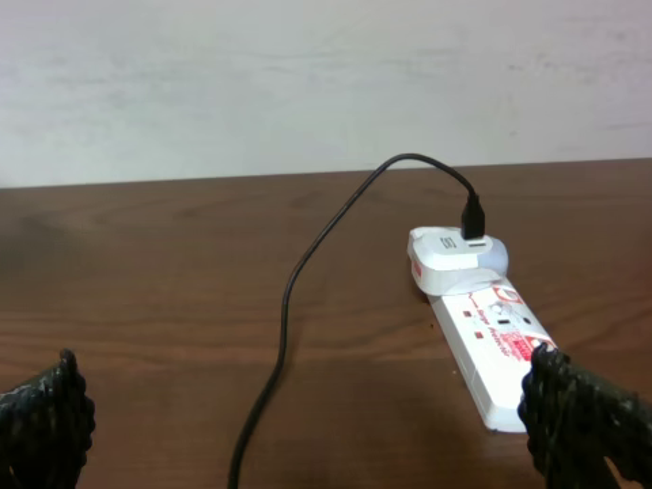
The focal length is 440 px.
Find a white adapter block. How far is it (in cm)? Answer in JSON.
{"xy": [495, 332], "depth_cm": 29.7}
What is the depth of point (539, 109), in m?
0.57
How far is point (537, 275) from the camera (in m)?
0.39
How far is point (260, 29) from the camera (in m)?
0.52
